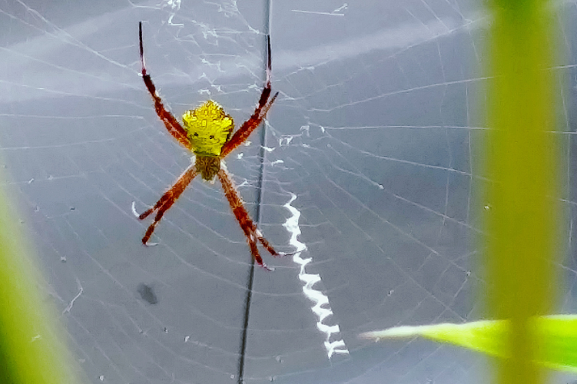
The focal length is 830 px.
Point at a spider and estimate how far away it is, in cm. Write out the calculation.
Location: (210, 151)
Edges: (140, 24), (263, 266)
Size in the image = √((263 - 140)² + (266 - 24)²) = 271 px
Real size ≈ 5.0 cm
Depth = focal length · real size / size in the image = 830 · 5.0 / 271 = 15.3 cm
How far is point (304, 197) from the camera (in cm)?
15.4
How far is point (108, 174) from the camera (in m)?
0.153
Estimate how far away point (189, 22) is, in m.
0.149
